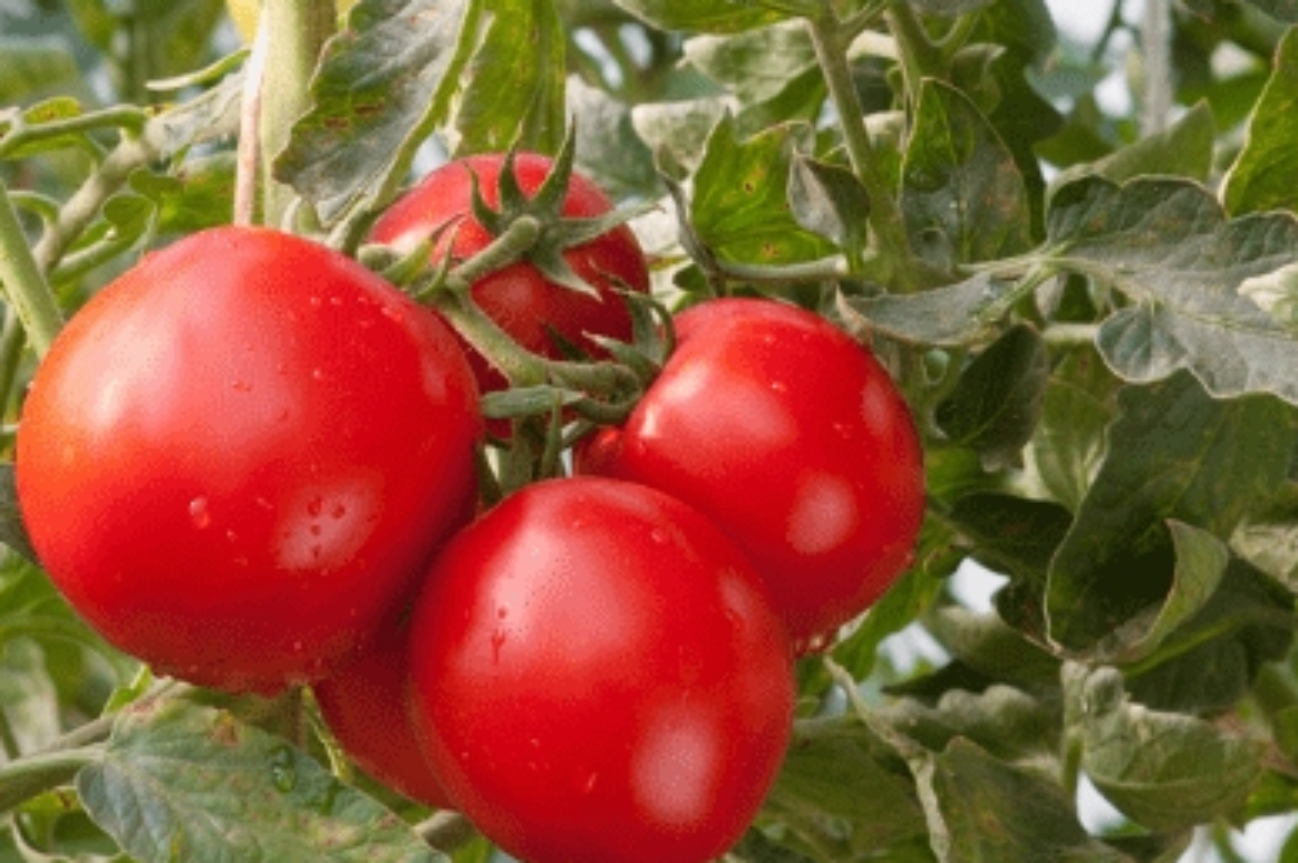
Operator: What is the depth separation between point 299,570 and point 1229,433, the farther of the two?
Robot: 11.1 centimeters.
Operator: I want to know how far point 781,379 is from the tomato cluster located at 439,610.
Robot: 6.8 centimeters.
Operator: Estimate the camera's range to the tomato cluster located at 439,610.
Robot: 55.1 centimeters.
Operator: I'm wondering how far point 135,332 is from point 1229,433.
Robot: 22.0 centimeters.
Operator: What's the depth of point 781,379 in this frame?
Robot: 56.7 centimeters.
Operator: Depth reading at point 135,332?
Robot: 54.6 centimeters.
